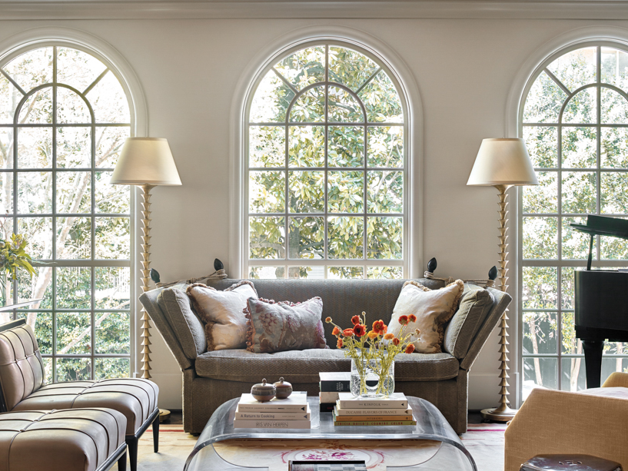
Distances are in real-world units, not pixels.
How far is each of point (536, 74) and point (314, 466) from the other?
132 inches

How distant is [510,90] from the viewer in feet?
15.7

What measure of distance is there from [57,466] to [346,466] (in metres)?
1.30

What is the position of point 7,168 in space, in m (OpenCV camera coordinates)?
(-2.34, -0.51, 4.95)

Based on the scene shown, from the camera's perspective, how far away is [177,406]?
4.75 meters

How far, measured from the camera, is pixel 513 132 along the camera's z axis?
4.78 meters

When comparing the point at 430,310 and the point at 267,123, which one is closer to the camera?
the point at 430,310

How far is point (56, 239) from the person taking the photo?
4.94 m

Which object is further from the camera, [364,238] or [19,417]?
[364,238]

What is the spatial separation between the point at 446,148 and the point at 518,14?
3.68ft

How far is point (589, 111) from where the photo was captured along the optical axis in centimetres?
488

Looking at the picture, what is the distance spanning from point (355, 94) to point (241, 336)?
2037 millimetres

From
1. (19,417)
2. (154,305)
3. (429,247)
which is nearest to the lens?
(19,417)

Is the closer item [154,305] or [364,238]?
[154,305]

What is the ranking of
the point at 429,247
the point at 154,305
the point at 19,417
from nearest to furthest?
1. the point at 19,417
2. the point at 154,305
3. the point at 429,247

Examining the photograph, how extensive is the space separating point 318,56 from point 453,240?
5.66 ft

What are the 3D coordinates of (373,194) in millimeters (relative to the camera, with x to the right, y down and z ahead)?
(452, -310, 4897)

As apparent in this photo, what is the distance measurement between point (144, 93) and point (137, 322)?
1718 mm

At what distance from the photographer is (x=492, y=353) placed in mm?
4733

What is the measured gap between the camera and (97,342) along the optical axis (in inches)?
193

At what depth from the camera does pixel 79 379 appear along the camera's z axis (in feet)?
16.4

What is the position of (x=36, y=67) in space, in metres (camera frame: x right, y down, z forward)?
(-2.13, -1.29, 4.99)

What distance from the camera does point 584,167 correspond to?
4.87 m
